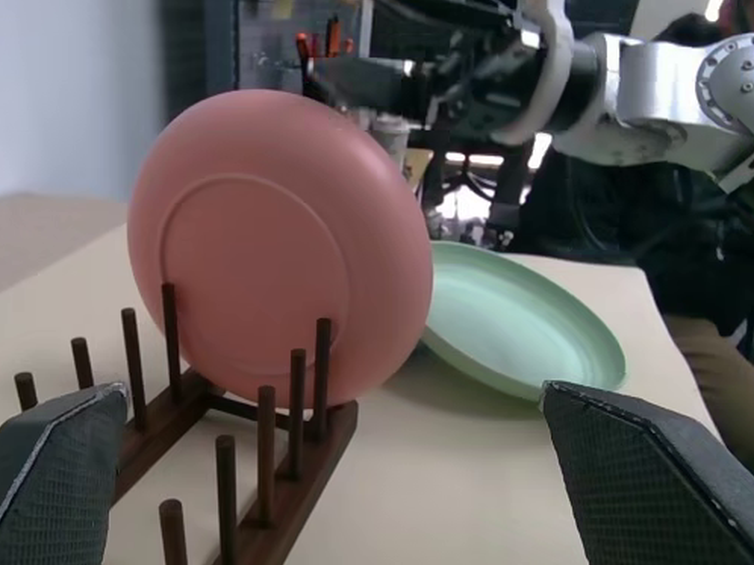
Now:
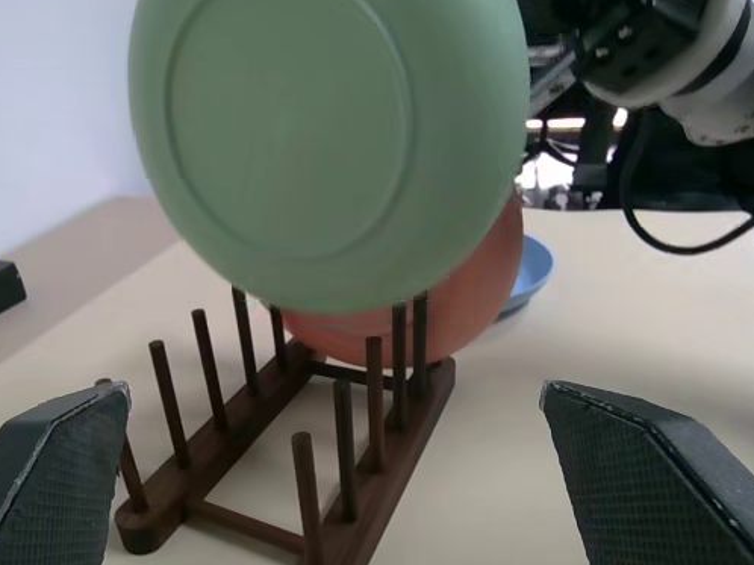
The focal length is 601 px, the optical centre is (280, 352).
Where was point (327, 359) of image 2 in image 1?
[226, 393]
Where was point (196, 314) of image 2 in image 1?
[77, 343]
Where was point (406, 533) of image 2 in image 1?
out of view
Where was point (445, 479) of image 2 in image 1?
[337, 533]
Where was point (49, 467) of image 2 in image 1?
on the gripper
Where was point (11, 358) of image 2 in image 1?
out of view
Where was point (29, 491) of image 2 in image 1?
on the gripper
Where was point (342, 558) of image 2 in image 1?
out of view
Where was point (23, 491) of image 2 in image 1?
on the gripper
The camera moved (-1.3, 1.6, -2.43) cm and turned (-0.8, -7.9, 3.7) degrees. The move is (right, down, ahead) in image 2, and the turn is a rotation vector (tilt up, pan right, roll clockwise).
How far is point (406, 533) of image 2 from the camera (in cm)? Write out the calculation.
Same point in image 1: out of view, so can't triangulate
Depth: about 29.2 cm
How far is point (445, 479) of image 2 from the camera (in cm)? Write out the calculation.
Same point in image 1: (337, 533)
Lens distortion: small
Corrected for the turn = (337, 533) rotated by (0.8, 7.9, -3.7) degrees = (433, 521)
Shift in y = 521 - 479 = 42 px
Pixels from centre = 521 - 352 = 169 px
Depth = (focal length * move down - pixels from centre * move ahead) / shift = (601 * 1.6 - 169 * (-2.43)) / 42 = (961.6 - (-410.67)) / 42 = 1372.27 / 42 = 32.7 cm
